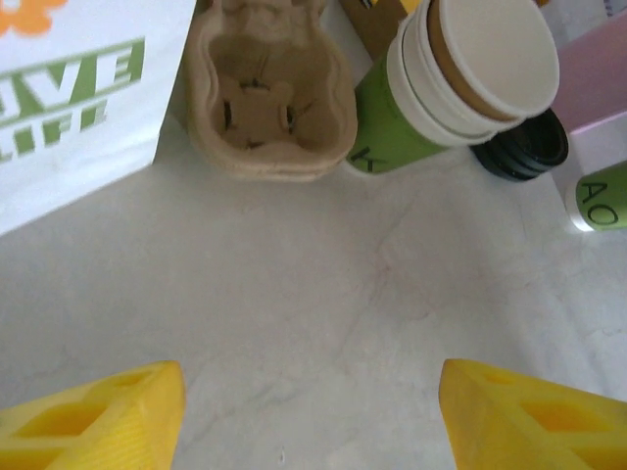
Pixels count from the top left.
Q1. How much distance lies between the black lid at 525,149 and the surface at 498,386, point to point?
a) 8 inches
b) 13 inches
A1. b

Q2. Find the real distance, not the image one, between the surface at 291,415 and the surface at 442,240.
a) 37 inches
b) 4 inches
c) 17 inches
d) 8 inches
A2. d

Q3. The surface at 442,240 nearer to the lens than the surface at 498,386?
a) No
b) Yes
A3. a

